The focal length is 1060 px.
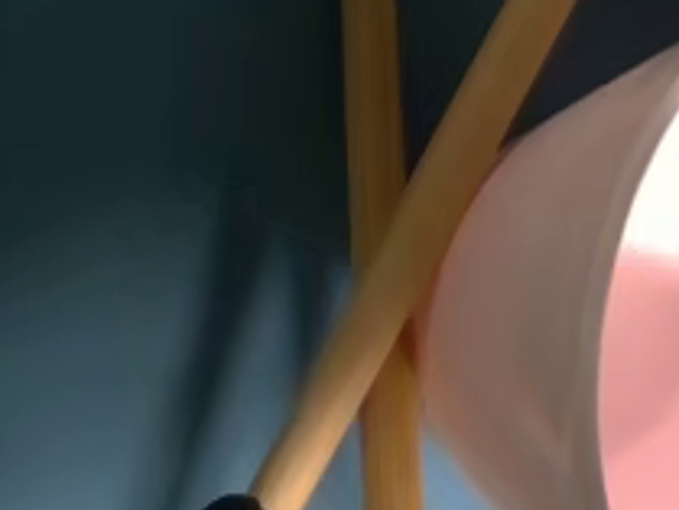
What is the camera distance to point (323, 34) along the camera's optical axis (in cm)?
15.8

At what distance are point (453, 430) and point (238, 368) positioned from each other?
0.130 feet

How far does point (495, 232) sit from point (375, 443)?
0.034 m

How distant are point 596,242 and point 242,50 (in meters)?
0.086

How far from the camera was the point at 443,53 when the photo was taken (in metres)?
0.160

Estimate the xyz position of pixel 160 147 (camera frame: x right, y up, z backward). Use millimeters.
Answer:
(-24, 15, -154)

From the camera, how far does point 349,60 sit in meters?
0.150

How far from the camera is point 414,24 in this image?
0.519ft

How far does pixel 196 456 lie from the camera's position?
0.156m

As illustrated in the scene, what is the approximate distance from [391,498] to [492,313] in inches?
1.34

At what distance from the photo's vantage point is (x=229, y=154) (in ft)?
0.511

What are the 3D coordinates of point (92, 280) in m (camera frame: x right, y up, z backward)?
(-0.032, -0.003, -0.152)

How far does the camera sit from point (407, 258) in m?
0.128

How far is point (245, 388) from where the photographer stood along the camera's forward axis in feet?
0.514

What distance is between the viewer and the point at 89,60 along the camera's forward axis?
0.151 meters

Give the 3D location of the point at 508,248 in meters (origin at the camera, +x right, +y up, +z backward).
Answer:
(0.018, 0.001, -0.109)
